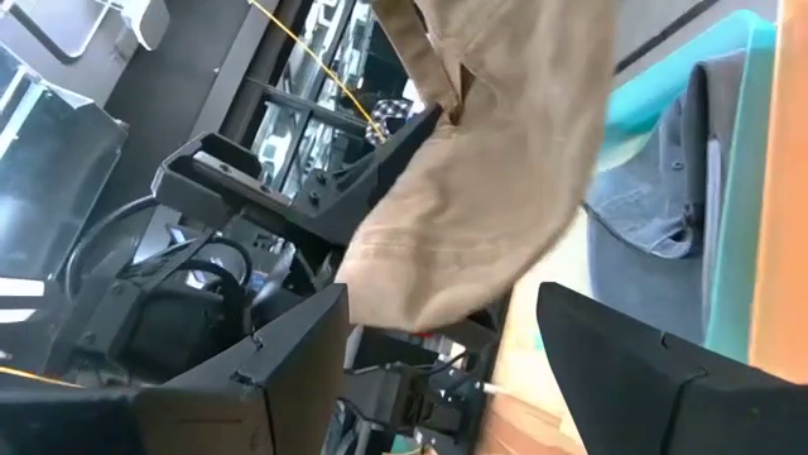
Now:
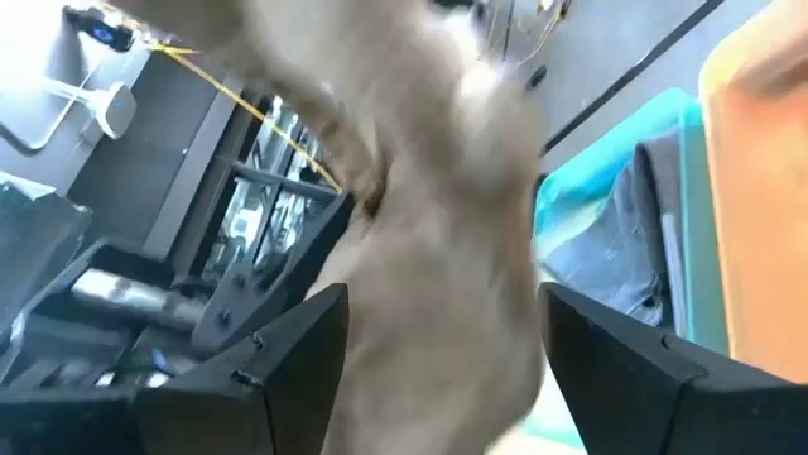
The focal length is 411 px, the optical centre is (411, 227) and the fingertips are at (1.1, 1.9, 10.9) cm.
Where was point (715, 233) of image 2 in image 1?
[763, 164]
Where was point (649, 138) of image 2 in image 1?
[710, 58]
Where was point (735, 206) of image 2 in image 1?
[791, 136]
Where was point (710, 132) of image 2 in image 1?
[779, 56]
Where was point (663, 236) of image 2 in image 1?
[707, 164]
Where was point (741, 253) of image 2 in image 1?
[784, 193]
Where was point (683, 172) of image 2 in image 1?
[741, 98]
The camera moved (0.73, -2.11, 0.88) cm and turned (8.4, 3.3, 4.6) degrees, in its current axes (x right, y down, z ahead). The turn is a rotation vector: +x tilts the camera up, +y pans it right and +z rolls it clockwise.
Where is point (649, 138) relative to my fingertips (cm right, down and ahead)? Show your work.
In image 1: (710, 58)
Lens distortion: small
Corrected for the turn = (710, 58) rotated by (-8.4, -3.3, -4.6) degrees = (651, 110)
Disparity in y = 110 - 138 = -28 px
Pixels from centre = 110 - 227 = -117 px
Depth = (focal length · move down - pixels from centre · move ahead) / disparity = (411 · (-2.11) - (-117) · 0.88) / (-28) = (-867.21 - (-102.96)) / (-28) = -764.25 / (-28) = 27.3 cm
Right of the camera ≈ 16.0 cm
Down from the camera ≈ -6.0 cm
Offset = (right, down, depth) - fingertips = (16.0, -6.0, 27.3) - (1.1, 1.9, 10.9) = (14.9, -7.9, 16.4) cm
Between the fingers? no
